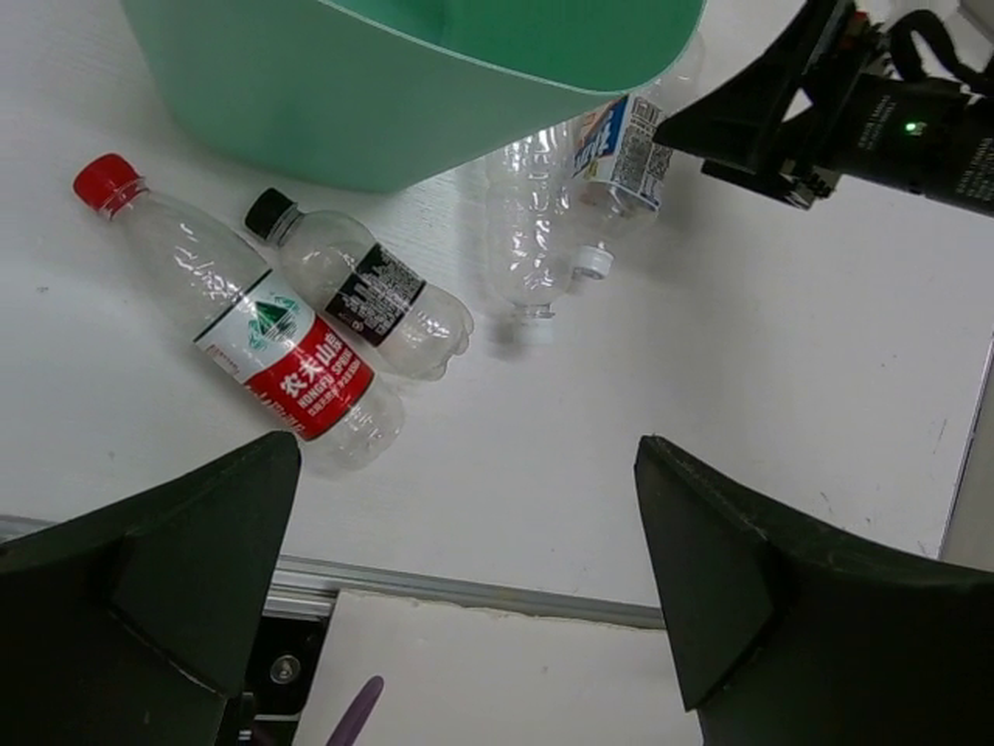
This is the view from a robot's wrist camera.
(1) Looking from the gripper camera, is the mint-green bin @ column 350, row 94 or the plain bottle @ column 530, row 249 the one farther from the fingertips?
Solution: The plain bottle.
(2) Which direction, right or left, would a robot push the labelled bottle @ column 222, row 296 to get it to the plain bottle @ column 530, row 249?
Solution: Right.
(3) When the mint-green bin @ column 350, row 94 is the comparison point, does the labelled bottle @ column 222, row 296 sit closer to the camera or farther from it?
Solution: Farther.
